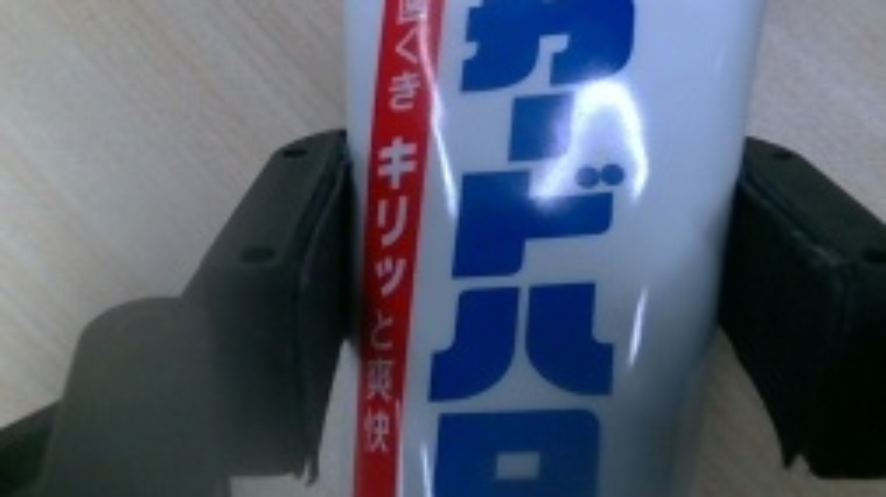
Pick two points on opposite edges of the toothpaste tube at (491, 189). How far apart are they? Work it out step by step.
Physical size ≈ 3.9 cm
Endpoints: (358, 192), (733, 184)
Apparent size = √((733 - 358)² + (192 - 184)²) = 375 px
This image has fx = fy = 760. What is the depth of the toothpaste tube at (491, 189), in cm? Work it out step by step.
Distance from the camera = focal length · physical size / apparent size = 760 · 3.9 / 375 = 7.9 cm
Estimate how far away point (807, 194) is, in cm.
7.9
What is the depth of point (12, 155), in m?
0.115
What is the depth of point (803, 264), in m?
0.071
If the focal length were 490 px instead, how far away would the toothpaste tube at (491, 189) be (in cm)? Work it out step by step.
Distance from the camera = focal length · physical size / apparent size = 490 · 3.9 / 375 = 5.1 cm
